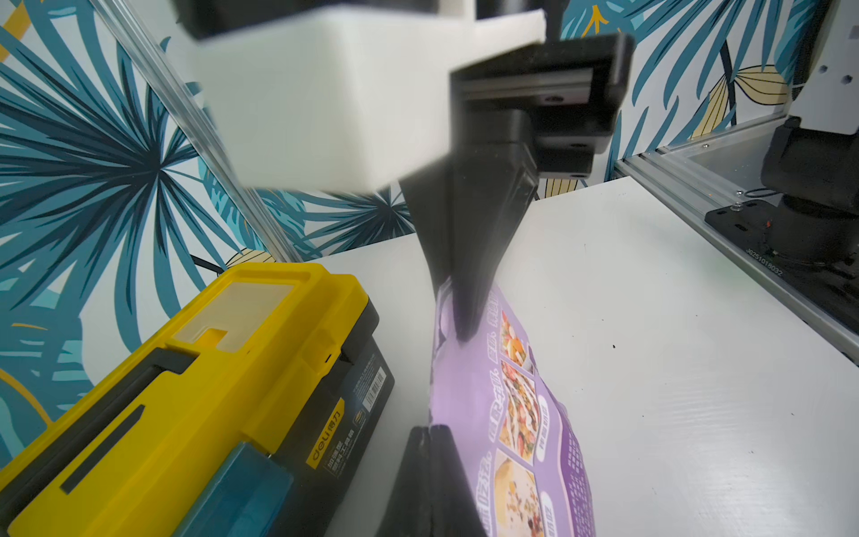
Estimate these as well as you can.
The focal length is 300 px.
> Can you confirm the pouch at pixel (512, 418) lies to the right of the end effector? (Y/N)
Y
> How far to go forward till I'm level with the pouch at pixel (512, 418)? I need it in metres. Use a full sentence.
Looking down the gripper's axis, the fingertips are behind the pouch at pixel (512, 418) by 0.034 metres.
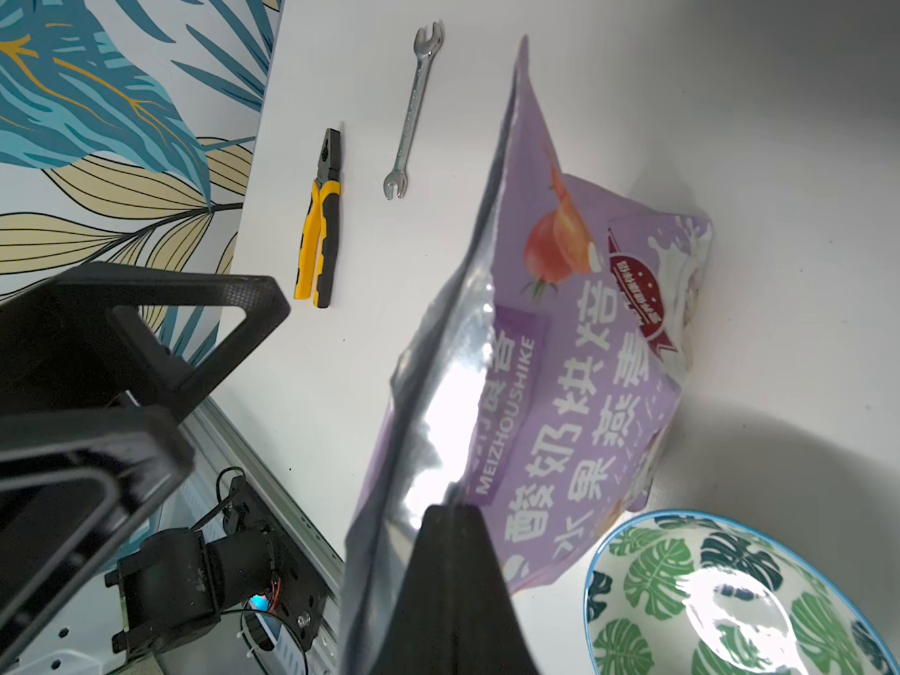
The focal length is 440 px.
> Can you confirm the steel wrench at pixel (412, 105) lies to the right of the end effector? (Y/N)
N
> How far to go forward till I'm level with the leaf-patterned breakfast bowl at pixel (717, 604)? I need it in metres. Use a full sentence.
Looking down the gripper's axis, the fingertips are behind the leaf-patterned breakfast bowl at pixel (717, 604) by 0.079 metres.
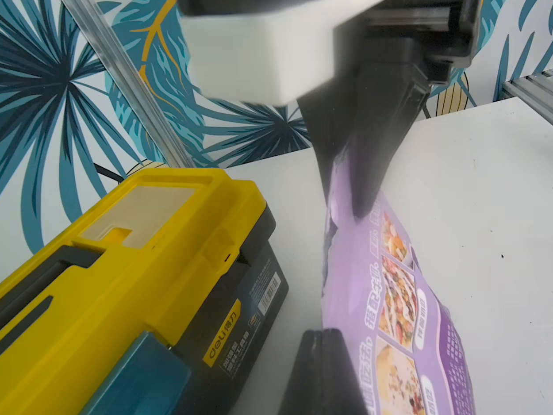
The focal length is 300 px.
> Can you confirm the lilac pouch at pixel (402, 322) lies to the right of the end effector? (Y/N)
Y
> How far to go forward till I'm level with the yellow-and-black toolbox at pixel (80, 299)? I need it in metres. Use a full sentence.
Looking down the gripper's axis, the fingertips are behind the yellow-and-black toolbox at pixel (80, 299) by 0.084 metres.
